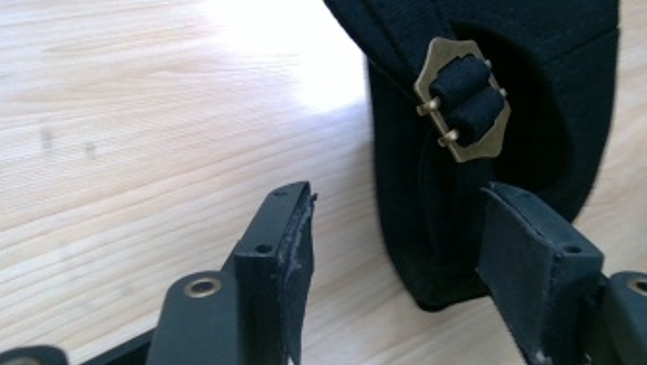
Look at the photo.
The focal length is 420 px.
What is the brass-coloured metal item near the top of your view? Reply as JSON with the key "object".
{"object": "buckle"}
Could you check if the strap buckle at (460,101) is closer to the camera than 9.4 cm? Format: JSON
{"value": false}
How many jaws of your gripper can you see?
You can see two jaws of your gripper.
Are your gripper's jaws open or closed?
Your gripper's jaws are open.
